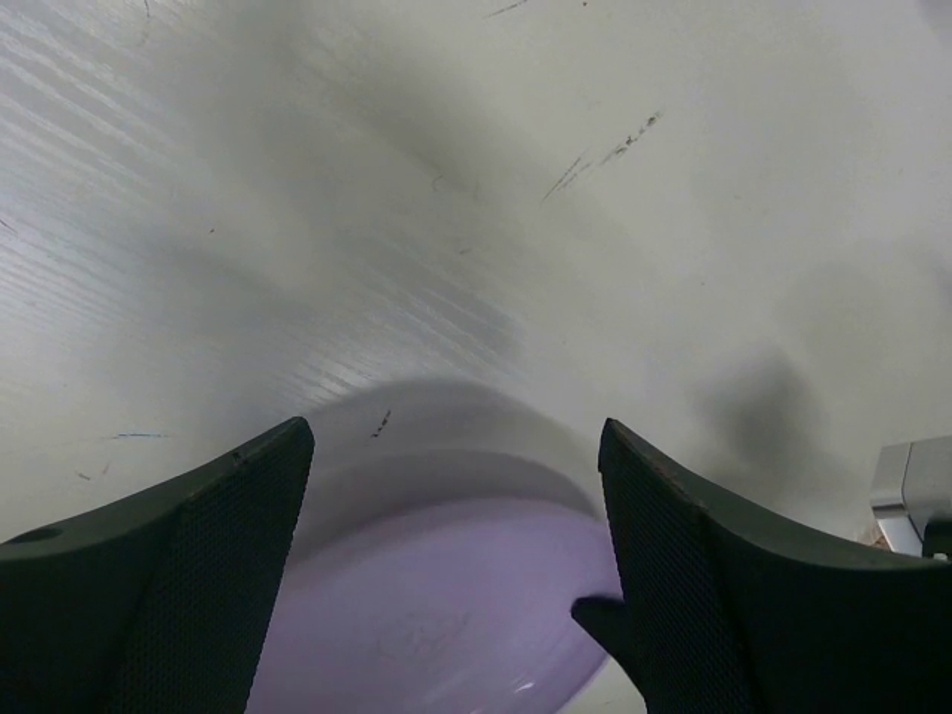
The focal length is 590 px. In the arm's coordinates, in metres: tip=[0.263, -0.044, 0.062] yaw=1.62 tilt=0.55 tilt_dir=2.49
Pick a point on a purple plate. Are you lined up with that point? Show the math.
Purple plate: at (432, 613)
Going straight down, the gripper lands at: (399, 343)
Gap right in the image ~ 0.006 m
Gap up in the image ~ -0.124 m
Image right, in the arm's axes = (cos(yaw), sin(yaw)) = (cos(1.62), sin(1.62)) = (-0.049, 0.999)
Image up, in the arm's axes = (-sin(yaw), cos(yaw)) = (-0.999, -0.049)
Move = gap right * image right + gap up * image up = 0.006 * (-0.049, 0.999) + (-0.124) * (-0.999, -0.049) = (0.124, 0.012) m
Goal = tip + move = (0.263, -0.044) + (0.124, 0.012) = (0.387, -0.032) m
Distance to move = sqrt(0.124**2 + 0.012**2) = 0.125 m
Lined up (within 0.02 m)? 0.125 >= 0.02, so no
